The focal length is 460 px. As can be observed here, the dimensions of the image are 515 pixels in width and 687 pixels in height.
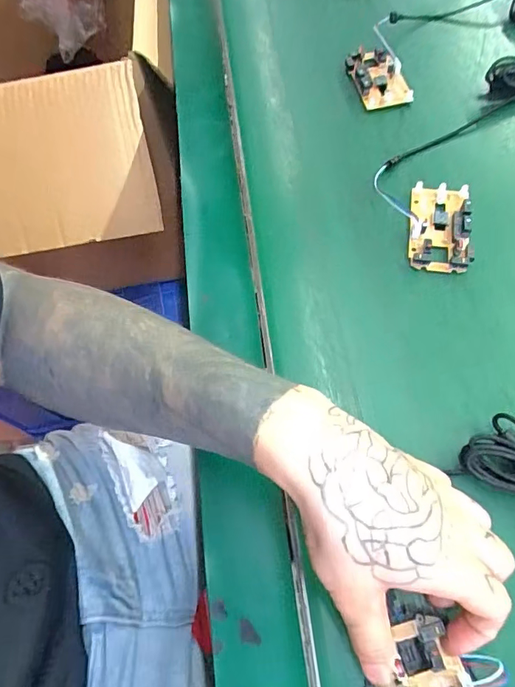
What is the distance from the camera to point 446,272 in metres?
0.349

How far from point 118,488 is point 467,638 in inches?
12.47

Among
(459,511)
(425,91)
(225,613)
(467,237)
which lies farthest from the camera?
(425,91)

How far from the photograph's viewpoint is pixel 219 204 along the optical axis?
392 mm

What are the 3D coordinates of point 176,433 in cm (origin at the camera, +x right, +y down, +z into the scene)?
(-4.3, 4.9, 24.7)

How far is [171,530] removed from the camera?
446mm

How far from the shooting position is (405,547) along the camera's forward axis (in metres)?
0.197

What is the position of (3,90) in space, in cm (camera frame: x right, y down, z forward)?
(-27.1, -27.0, 49.0)

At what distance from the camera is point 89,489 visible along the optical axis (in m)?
0.430

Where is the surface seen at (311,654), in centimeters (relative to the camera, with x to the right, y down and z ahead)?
(3.0, 17.2, 25.4)

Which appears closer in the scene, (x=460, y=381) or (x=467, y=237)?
(x=460, y=381)

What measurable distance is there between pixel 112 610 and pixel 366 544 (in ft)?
0.832

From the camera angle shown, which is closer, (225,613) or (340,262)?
(225,613)

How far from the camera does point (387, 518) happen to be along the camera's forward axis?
0.648 feet

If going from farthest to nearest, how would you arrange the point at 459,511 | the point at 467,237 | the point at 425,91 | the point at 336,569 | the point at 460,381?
the point at 425,91, the point at 467,237, the point at 460,381, the point at 459,511, the point at 336,569

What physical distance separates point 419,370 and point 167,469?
0.903ft

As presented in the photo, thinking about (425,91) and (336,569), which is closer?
(336,569)

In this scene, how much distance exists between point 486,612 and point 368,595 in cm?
6.2

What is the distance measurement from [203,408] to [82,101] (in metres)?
0.426

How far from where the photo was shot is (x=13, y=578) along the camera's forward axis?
0.303 m

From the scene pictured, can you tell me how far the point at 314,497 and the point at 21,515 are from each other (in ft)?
0.840

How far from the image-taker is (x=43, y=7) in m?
0.694

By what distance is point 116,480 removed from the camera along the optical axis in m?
0.443
